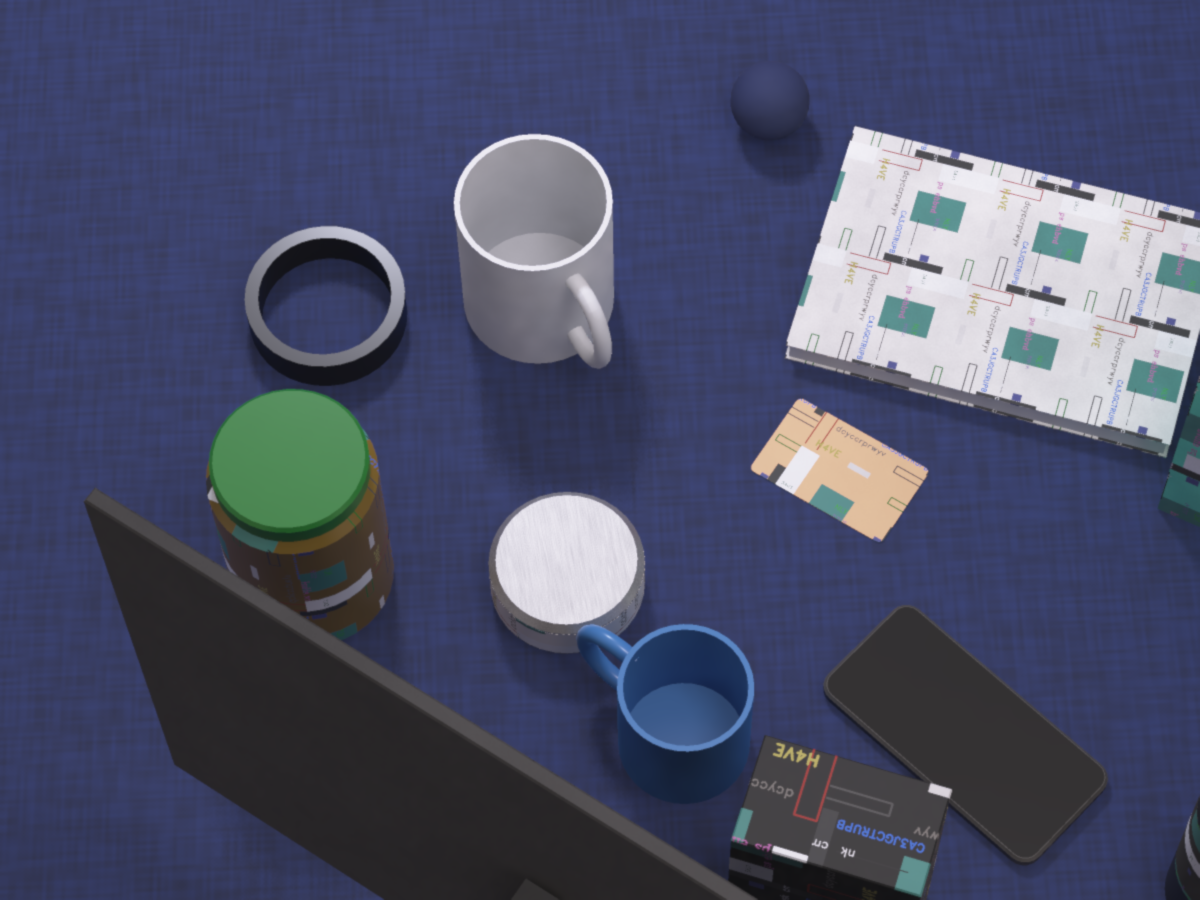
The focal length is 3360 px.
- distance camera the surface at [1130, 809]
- The surface at [1130, 809] sits about 179 cm away.
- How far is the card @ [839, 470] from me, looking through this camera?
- The camera is 188 cm from the card @ [839, 470].
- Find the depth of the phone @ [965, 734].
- Depth: 180 cm.
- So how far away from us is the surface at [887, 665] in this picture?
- It's 182 cm away.
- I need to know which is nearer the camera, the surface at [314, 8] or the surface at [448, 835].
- That's the surface at [448, 835].
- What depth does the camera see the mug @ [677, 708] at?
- Its depth is about 182 cm.
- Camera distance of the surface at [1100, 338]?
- 190 cm, roughly.
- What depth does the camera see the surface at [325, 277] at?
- Roughly 194 cm.
